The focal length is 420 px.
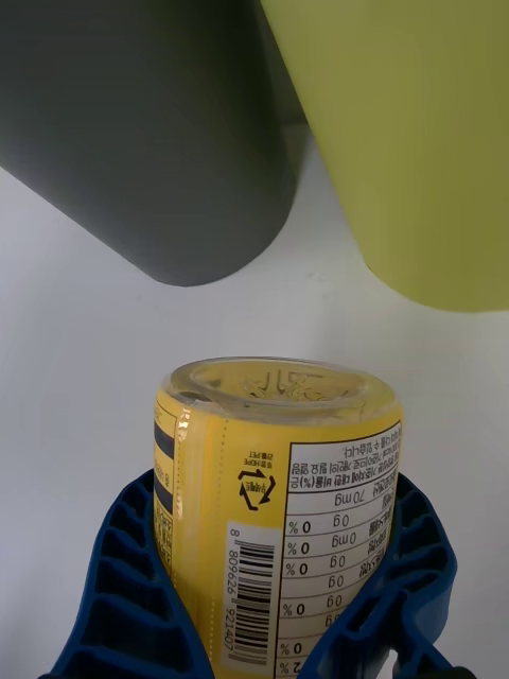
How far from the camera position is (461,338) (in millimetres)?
247

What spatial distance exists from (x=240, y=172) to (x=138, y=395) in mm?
172

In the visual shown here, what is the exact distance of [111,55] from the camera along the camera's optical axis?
0.170 m

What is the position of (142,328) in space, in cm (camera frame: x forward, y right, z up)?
(33.6, -8.6, 1.1)

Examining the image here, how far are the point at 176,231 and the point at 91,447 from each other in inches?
6.60

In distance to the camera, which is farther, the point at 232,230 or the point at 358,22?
the point at 232,230

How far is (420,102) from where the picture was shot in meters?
0.123

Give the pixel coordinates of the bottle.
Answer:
(281,500)

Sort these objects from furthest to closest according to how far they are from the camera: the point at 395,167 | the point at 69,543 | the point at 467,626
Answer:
the point at 69,543 → the point at 467,626 → the point at 395,167

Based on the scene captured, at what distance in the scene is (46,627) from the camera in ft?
0.855

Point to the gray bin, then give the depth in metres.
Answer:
[139, 127], 0.201 metres

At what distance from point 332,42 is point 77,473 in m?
0.296

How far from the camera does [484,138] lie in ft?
0.422

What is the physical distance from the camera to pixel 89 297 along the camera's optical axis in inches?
14.65

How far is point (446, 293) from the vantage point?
0.237 m

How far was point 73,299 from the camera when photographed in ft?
1.240

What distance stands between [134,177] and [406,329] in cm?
18.3

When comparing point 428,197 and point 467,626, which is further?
point 467,626

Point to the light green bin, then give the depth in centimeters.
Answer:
(414, 139), 13.9 centimeters

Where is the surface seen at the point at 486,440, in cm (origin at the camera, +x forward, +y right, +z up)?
(22.0, 12.6, -5.2)
